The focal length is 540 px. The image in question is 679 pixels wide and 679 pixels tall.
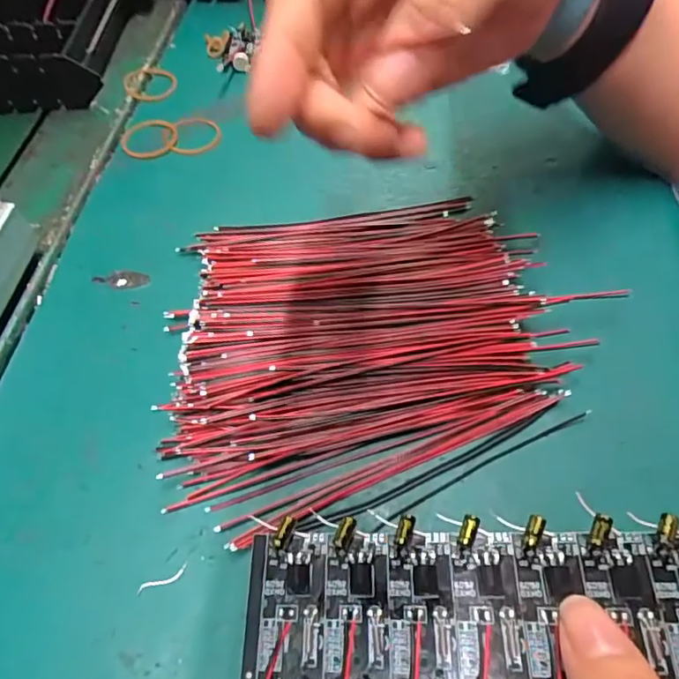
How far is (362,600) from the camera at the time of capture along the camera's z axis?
13.3 centimetres

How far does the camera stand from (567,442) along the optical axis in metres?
0.204

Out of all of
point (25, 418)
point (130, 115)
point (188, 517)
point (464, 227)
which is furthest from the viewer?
point (130, 115)

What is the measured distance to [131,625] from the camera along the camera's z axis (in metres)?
0.175

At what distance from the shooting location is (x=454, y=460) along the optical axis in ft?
0.664

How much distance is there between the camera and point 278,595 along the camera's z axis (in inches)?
5.32

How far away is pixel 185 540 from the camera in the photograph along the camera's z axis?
0.189 meters

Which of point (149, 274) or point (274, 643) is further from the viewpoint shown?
point (149, 274)

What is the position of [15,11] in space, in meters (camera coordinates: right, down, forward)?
(-0.226, -0.230, 0.374)

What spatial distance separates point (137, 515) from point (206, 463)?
30 millimetres

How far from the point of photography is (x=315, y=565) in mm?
138

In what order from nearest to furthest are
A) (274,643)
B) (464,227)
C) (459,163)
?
(274,643), (464,227), (459,163)

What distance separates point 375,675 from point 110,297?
0.197 metres

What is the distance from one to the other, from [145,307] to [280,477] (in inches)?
4.12

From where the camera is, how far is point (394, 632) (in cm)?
12.8

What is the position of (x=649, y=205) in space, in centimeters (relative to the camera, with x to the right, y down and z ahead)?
(15.6, -6.7, 26.9)

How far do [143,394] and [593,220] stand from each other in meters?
0.226

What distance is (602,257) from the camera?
0.243 metres

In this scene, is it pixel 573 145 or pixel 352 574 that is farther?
pixel 573 145

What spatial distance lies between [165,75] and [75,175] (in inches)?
4.04

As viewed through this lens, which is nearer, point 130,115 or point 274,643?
point 274,643

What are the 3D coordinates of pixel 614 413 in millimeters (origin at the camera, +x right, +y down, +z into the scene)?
(107, 29, 208)

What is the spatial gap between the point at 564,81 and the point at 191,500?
8.81 inches
